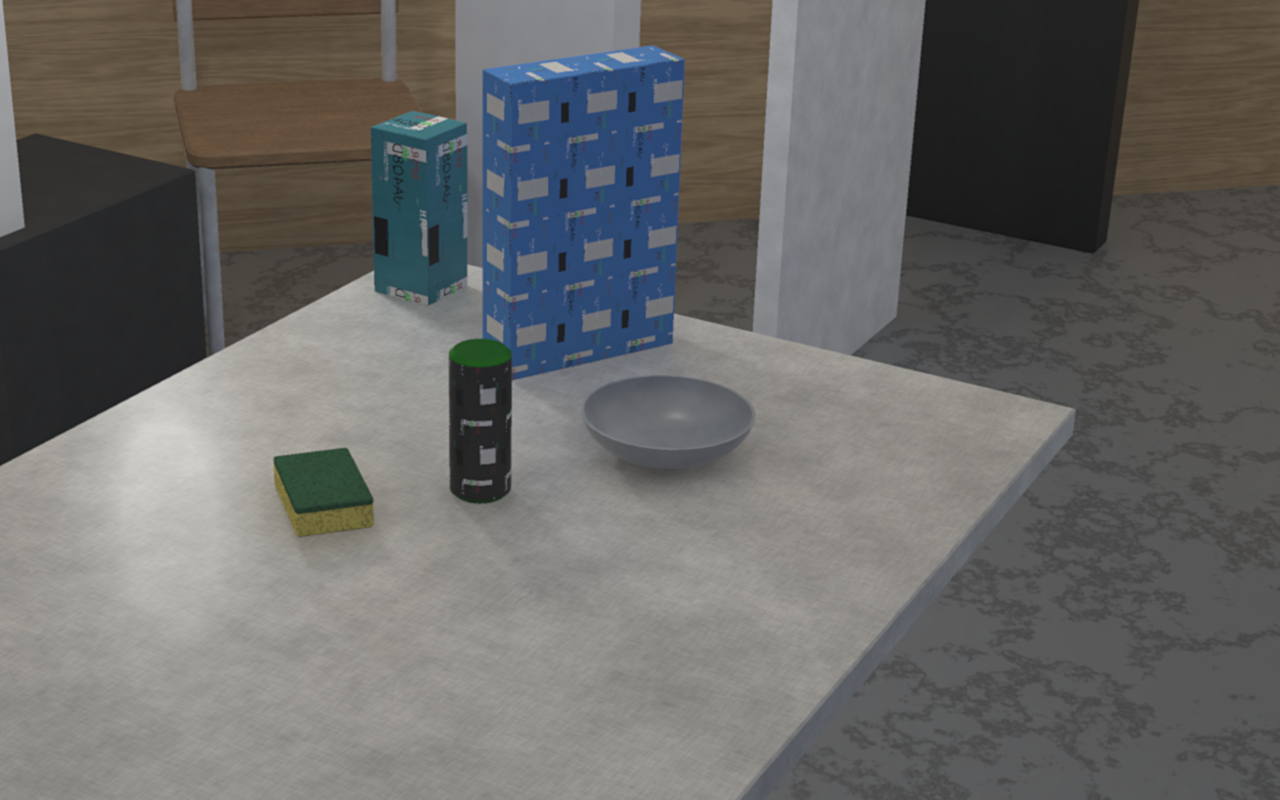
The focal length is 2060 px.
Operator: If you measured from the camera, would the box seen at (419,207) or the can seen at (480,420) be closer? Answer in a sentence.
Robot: Of the box seen at (419,207) and the can seen at (480,420), the lower depth value goes to the can.
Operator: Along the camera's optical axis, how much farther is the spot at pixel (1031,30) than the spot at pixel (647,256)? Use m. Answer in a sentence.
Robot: Compared with the spot at pixel (647,256), the spot at pixel (1031,30) is farther from the lens by 2.41 m.
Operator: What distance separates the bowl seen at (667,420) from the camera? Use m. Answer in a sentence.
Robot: The bowl seen at (667,420) is at a depth of 1.90 m.
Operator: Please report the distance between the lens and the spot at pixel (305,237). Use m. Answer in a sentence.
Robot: The distance from the camera to the spot at pixel (305,237) is 4.43 m.
